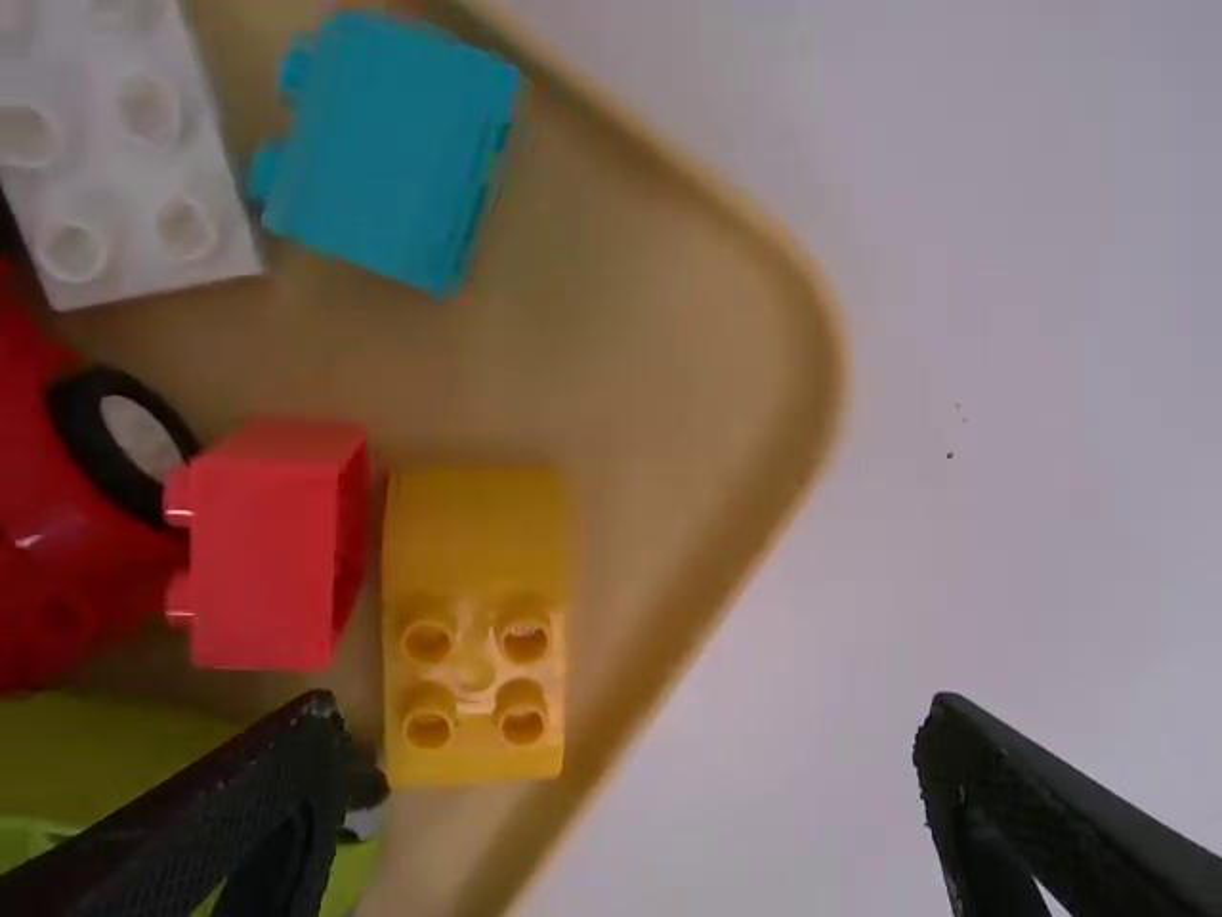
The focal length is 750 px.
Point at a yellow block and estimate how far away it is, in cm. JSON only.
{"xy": [472, 535], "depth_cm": 12.9}
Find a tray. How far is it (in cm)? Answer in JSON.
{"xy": [642, 342], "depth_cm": 14.2}
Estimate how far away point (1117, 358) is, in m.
0.161
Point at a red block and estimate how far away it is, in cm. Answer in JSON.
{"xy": [273, 505], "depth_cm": 10.7}
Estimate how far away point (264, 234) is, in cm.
12.3
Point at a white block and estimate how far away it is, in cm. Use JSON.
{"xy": [117, 172], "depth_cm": 11.2}
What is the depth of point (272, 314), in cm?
13.0
